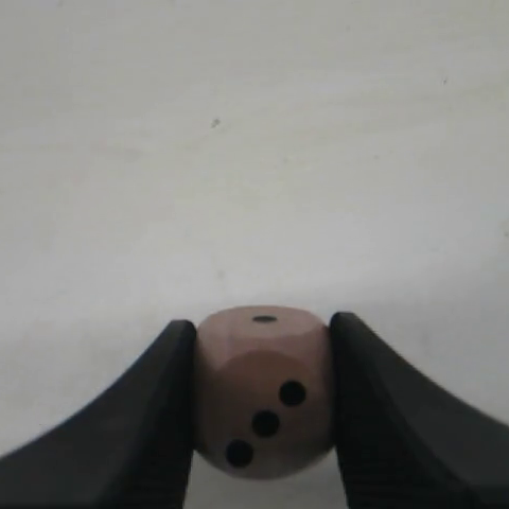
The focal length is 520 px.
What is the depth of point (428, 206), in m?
0.203
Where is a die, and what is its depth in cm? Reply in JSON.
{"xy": [262, 370], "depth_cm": 9.6}
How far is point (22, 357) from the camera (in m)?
0.200
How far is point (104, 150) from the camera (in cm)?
21.4
